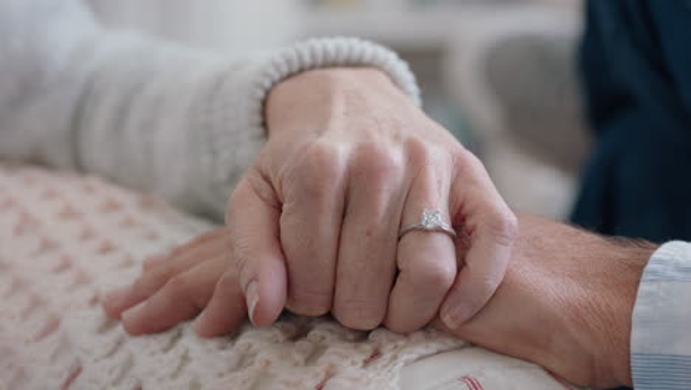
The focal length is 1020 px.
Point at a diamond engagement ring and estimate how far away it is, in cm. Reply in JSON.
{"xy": [430, 225], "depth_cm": 36.3}
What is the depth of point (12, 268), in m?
0.437
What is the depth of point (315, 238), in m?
0.363
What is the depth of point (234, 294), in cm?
38.1
